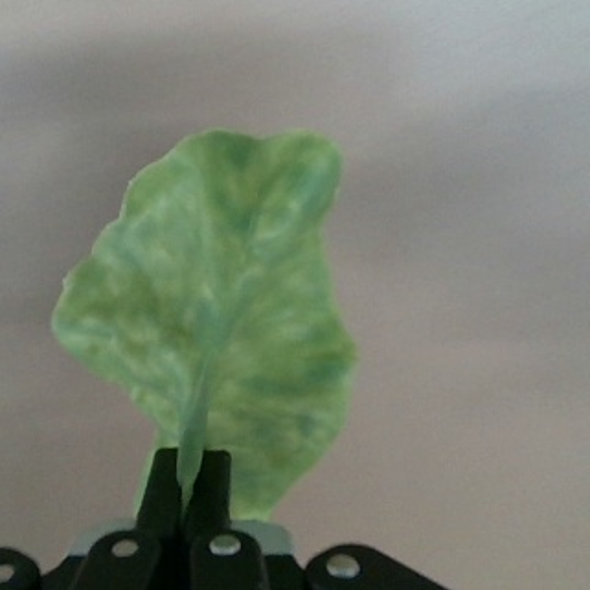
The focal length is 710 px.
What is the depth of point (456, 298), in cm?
28.6
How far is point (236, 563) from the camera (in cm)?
11.1
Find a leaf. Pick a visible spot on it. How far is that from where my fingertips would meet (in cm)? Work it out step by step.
Where the fingertips would meet: pixel (193, 484), depth ≈ 16.4 cm
Leaf: pixel (201, 306), depth ≈ 15.7 cm
Ahead = object depth − fingertip depth = 15.7 − 16.4 = -0.7 cm
Right of the fingertips ≈ 0.2 cm
Down from the fingertips ≈ -4.2 cm
Straight-line distance = √(ahead² + right² + down²) = √((-0.7)² + 0.2² + (-4.2)²) = 4.3 cm
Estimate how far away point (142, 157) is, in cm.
28.6
